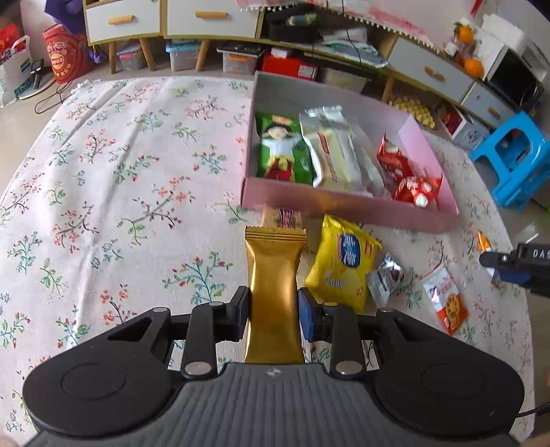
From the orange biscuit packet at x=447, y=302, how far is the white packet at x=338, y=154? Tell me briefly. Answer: ~189 millimeters
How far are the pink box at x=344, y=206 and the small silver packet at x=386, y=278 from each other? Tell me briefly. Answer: About 75 millimeters, straight-line.
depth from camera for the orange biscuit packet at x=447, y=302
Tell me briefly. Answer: About 215 millimeters from the camera.
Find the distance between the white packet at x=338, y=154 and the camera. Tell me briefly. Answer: 228 millimeters, roughly.
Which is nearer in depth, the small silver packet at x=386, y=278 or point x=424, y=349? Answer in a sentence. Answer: It's point x=424, y=349.
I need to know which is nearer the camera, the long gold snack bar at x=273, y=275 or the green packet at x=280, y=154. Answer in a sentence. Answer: The long gold snack bar is the nearer one.
